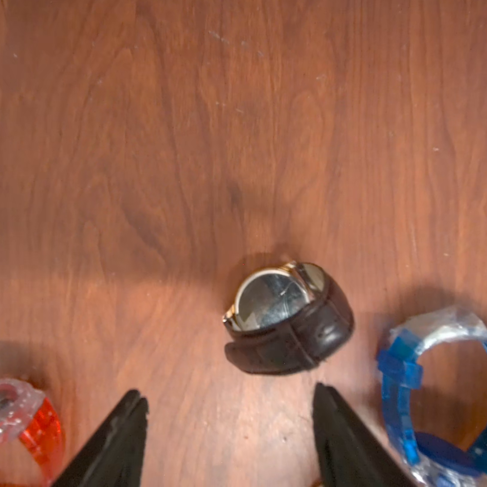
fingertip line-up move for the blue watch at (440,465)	97mm to the right; 70mm down
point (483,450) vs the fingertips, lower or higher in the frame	lower
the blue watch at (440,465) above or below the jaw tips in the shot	below
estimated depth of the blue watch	141mm
